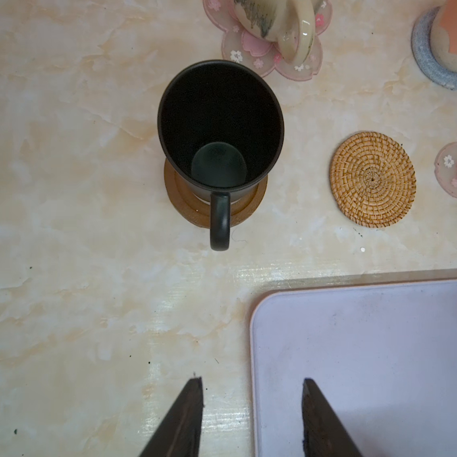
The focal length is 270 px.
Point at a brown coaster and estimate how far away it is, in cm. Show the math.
Pixel: (371, 168)
Opposite edges: (353, 135), (392, 224)
Apparent span = √((392 - 353)² + (224 - 135)²) = 97 px
True span ≈ 10.8 cm
Depth = focal length × true span / apparent span = 270 × 10.8 / 97 = 30.1 cm
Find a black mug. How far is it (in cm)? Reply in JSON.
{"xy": [221, 119], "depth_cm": 25.1}
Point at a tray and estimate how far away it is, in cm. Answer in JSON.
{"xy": [398, 348], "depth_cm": 30.5}
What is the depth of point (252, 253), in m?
0.295
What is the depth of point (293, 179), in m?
0.309
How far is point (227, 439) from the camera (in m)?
0.273
